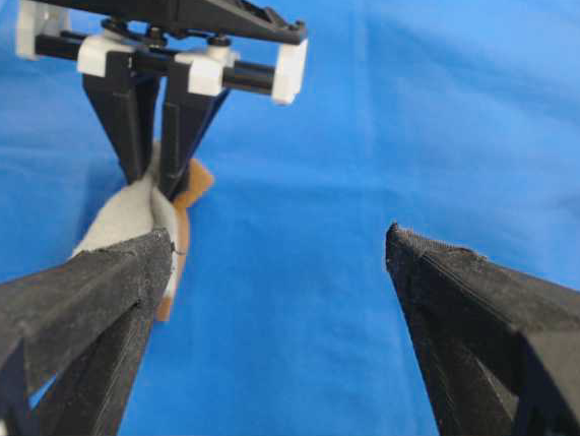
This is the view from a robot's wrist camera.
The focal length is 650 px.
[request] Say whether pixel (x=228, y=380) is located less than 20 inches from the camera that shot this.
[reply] Yep
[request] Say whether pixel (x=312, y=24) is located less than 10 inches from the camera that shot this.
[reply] Nope
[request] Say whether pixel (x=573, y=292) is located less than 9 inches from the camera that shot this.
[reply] Yep
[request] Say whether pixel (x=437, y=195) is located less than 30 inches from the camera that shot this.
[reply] Yep
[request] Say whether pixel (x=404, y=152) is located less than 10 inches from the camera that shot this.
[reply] Nope
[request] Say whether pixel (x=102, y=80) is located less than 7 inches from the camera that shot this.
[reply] Nope
